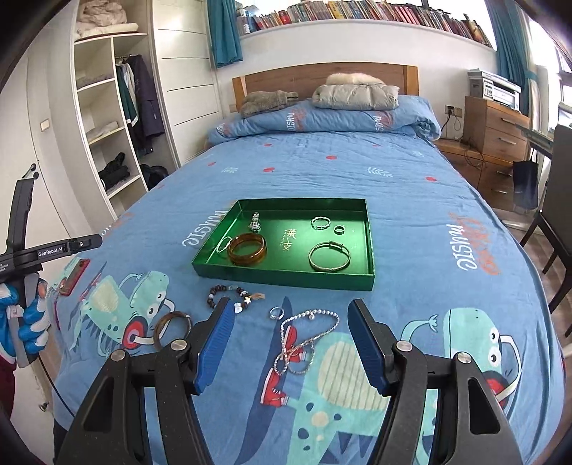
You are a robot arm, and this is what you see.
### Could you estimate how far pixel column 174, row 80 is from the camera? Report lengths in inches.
Roughly 45.9 in from the viewpoint.

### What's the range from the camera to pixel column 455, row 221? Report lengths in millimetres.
It's roughly 404 mm from the lens.

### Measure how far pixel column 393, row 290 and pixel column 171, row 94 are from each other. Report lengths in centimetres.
roughly 183.1 cm

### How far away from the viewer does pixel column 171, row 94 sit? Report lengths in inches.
Looks like 47.1 in.

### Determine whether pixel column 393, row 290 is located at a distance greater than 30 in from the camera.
No.

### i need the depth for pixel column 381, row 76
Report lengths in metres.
About 1.222 m.

